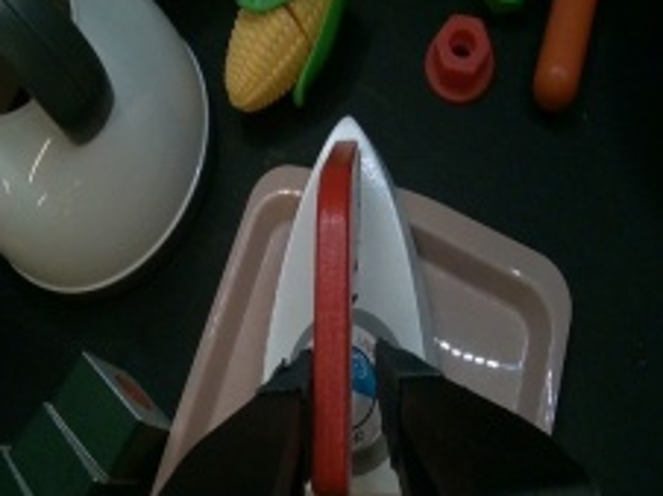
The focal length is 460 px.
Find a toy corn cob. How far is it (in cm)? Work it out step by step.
Position in the image: (291, 4)
Opposite edges: (242, 7), (333, 39)
Apparent span = sqrt((333 - 242)^2 + (39 - 7)^2) = 96 px
Actual span: about 4.4 cm
Distance = focal length * actual span / apparent span = 460 * 4.4 / 96 = 21.1 cm
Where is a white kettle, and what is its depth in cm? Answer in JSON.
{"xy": [77, 115], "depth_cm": 16.4}
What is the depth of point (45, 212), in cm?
18.7
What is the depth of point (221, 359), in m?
0.206
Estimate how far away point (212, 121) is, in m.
0.240
